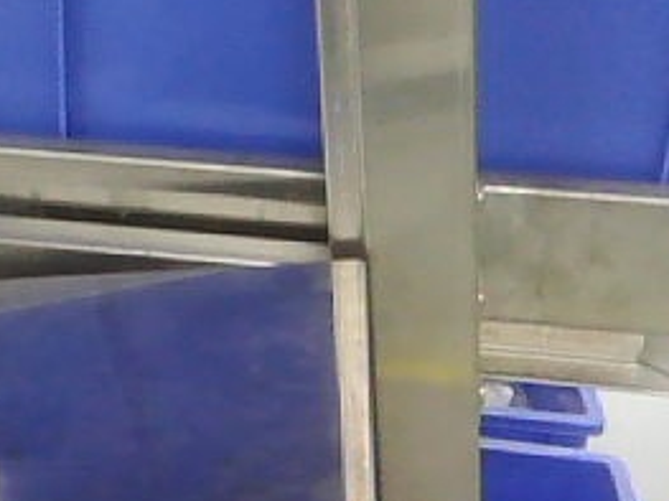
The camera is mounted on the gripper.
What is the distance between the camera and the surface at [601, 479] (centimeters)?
122.4 centimeters
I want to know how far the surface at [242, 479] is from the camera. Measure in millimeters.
385 millimeters
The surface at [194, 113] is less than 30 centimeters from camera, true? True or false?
False
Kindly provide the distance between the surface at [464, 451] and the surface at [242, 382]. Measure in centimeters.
15.4 centimeters
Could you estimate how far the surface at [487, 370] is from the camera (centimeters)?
65.2 centimeters
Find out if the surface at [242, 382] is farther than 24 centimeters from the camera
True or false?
True
